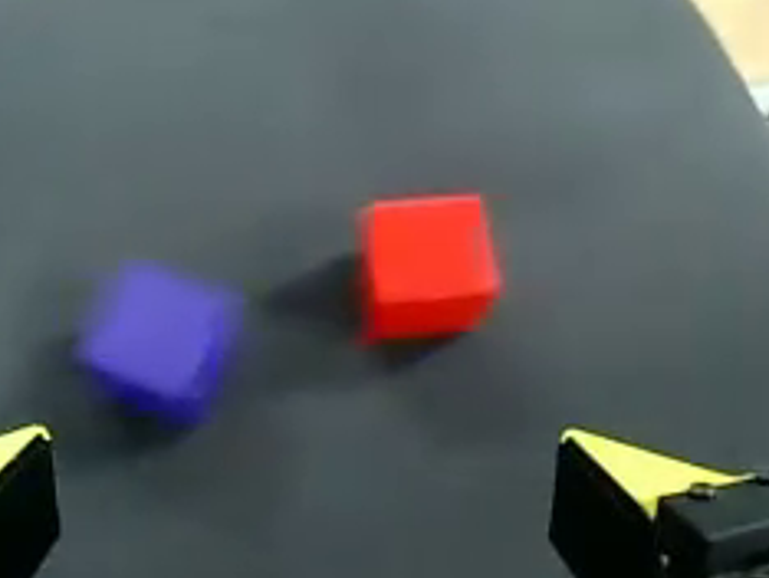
What does the loose red cube at [432, 267] measure across?
=> 0.036 m
Give me the range from the camera to the loose red cube at [432, 267].
=> 0.175 m
How far back from the lens is the purple cube at [162, 333]?
=> 0.166 m
